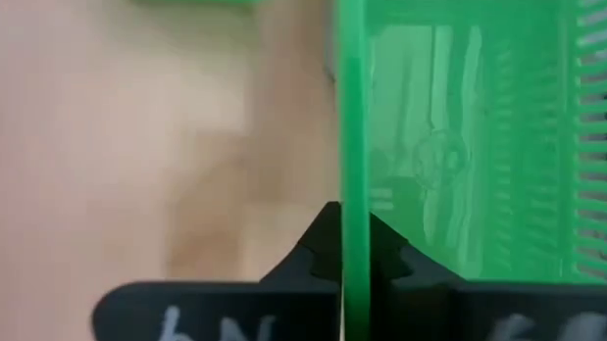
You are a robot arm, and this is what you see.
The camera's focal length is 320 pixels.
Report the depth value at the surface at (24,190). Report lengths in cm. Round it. It's roughly 16cm from the lens.
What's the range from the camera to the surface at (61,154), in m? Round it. 0.17m.
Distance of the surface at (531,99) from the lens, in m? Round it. Somewhere near 0.19m.
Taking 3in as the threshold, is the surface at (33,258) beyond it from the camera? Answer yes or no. Yes.
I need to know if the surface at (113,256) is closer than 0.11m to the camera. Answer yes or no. No.
